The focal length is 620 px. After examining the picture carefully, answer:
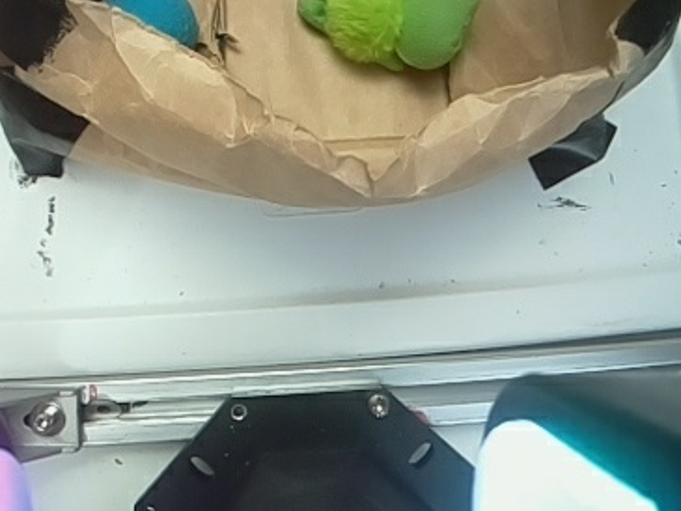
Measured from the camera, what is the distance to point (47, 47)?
152 millimetres

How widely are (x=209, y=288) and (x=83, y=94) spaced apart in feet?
0.420

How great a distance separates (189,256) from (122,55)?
13.0cm

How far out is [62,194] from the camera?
262 millimetres

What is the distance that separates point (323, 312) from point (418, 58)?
115 millimetres

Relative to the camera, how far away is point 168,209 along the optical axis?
26.8 cm

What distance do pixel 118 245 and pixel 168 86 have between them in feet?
0.429

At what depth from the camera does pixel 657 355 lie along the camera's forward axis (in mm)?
300

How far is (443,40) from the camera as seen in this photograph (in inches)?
9.74

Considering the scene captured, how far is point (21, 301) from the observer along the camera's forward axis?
260 mm

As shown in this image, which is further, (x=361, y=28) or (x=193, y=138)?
(x=361, y=28)

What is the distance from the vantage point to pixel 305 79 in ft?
0.896

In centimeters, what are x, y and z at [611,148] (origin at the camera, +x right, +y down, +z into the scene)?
(12.3, -4.9, 29.5)

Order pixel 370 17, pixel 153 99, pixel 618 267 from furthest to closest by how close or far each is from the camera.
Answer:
pixel 618 267, pixel 370 17, pixel 153 99

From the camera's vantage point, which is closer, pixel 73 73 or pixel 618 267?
pixel 73 73

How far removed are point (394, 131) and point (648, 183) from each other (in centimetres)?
11.9

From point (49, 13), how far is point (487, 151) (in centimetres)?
12.4

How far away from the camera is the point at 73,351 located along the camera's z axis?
0.861 feet

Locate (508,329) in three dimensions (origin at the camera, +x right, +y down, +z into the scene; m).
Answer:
(0.074, 0.032, 0.287)

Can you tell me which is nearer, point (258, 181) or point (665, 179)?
point (258, 181)

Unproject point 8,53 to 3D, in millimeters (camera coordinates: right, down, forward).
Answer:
(-89, -55, 152)

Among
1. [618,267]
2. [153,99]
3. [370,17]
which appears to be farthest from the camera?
[618,267]

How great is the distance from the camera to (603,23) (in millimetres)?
284
